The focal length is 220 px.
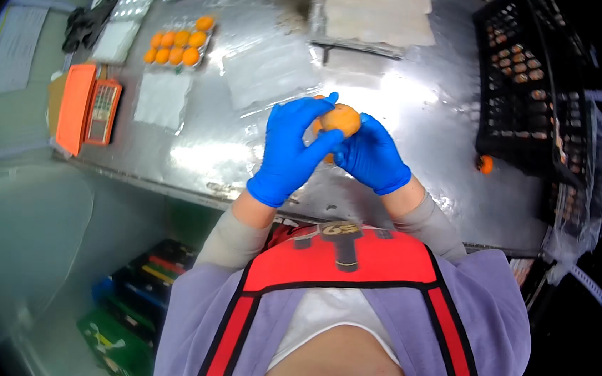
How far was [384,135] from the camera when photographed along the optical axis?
0.950 ft

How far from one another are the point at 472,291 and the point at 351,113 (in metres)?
0.268

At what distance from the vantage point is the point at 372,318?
0.573 ft

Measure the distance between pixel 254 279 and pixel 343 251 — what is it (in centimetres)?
10.7

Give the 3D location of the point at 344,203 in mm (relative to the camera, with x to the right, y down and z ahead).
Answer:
(104, 37, 521)

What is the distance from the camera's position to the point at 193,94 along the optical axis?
0.471 meters

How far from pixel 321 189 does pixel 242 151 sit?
0.207 meters

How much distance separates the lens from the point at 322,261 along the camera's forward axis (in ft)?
0.771

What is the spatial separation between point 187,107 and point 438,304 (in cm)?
62.1

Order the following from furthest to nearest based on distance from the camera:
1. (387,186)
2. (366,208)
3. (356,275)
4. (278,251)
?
(366,208)
(387,186)
(278,251)
(356,275)

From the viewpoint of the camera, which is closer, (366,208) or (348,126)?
(348,126)

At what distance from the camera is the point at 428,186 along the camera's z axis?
48.6 cm

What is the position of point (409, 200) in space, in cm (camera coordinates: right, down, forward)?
(17.0, 1.9, 31.3)

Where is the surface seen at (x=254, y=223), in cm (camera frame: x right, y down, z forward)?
(-6.2, 4.8, 28.9)

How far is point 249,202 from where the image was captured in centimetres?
28.1

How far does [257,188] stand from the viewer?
0.270 meters

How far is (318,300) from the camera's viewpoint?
0.201m

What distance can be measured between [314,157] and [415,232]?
218 mm

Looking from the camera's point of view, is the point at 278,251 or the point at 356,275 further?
the point at 278,251

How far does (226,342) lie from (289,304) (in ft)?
0.244

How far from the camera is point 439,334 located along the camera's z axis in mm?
143

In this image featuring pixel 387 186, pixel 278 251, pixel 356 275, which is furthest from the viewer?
pixel 387 186

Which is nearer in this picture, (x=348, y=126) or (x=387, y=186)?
(x=348, y=126)
